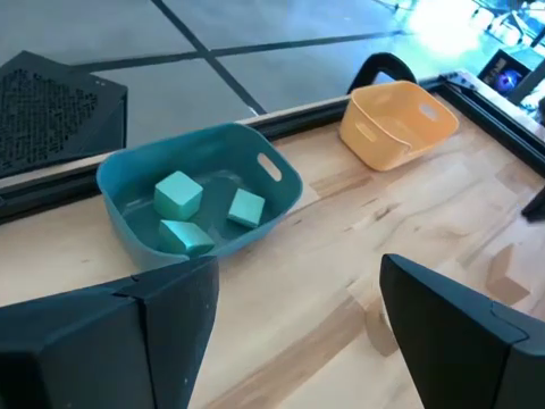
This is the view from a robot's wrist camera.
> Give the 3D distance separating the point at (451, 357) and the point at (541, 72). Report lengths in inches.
They're about 85.2 in apart.
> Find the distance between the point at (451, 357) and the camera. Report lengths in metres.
The camera is 0.072 m from the point at (451, 357).
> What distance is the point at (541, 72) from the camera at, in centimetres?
Its depth is about 173.6 cm.
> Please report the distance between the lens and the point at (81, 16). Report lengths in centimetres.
That's 198.2 cm.
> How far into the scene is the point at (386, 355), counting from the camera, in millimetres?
Looks like 313 mm.
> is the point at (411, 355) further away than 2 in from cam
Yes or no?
Yes
